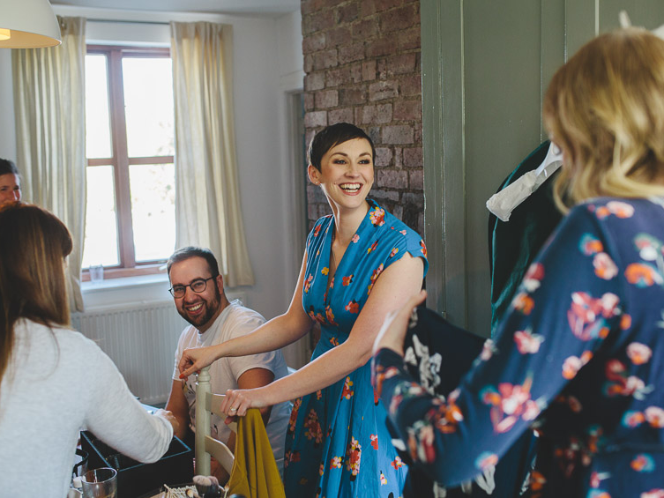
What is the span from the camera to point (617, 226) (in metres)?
0.76

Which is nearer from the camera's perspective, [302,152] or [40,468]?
[40,468]

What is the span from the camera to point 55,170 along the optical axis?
450 cm

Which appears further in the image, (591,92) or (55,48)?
(55,48)

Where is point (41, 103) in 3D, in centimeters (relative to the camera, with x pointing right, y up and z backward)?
(-193, 97, -447)

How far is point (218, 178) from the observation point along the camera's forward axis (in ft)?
16.4

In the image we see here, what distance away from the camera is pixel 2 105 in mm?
4419

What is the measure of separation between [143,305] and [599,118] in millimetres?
4382

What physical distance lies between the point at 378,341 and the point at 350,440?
88cm

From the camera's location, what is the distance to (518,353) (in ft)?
2.55

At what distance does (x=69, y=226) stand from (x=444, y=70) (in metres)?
3.41

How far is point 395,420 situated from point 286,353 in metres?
4.48

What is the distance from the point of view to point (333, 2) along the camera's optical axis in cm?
331

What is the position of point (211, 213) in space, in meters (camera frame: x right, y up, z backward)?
(-0.91, 0.26, -5.02)

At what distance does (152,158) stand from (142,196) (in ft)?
0.97

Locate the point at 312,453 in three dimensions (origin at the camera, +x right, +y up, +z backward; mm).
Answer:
(-56, -593, -1933)

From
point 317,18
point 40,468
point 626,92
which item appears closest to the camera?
point 626,92

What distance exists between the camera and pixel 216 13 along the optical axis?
4.97 metres

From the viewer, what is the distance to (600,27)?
1.42 m

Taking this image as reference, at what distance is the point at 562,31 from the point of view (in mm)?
1508

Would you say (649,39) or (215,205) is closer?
(649,39)

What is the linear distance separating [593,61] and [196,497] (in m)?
1.18

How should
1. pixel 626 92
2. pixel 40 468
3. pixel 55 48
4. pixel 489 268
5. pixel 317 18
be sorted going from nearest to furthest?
1. pixel 626 92
2. pixel 40 468
3. pixel 489 268
4. pixel 317 18
5. pixel 55 48
